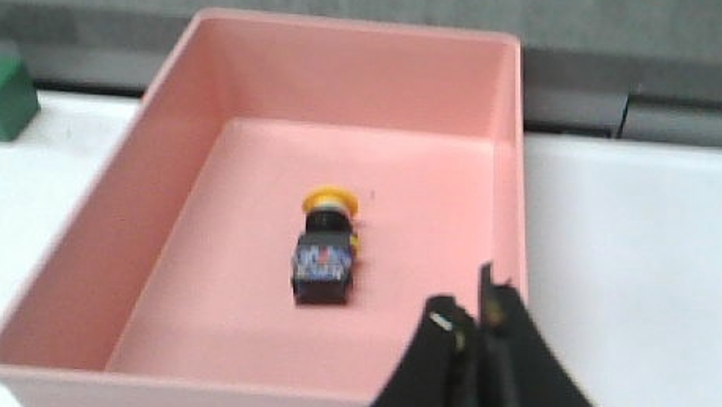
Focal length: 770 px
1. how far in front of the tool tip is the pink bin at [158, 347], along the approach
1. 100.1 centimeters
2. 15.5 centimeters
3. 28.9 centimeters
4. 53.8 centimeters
3
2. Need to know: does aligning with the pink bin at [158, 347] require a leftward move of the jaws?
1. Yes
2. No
1
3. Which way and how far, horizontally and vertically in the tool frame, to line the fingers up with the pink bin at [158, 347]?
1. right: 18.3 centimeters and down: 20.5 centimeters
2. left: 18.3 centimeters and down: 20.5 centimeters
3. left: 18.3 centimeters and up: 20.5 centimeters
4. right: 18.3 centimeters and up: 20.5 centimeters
2
